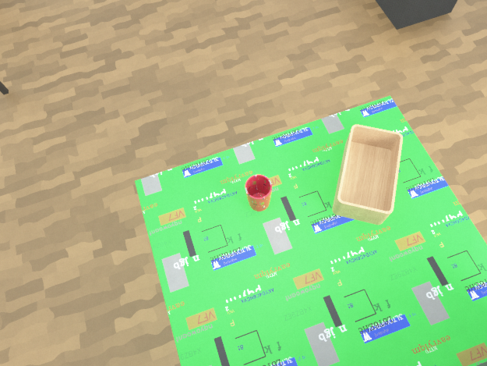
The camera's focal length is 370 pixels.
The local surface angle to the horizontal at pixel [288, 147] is 0°.
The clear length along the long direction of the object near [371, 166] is 22 cm.
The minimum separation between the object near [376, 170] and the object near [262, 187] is 16 cm.
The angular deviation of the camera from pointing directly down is 25°.
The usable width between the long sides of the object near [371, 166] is 12 cm.
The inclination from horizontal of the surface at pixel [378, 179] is 0°.
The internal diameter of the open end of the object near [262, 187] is 6 cm.
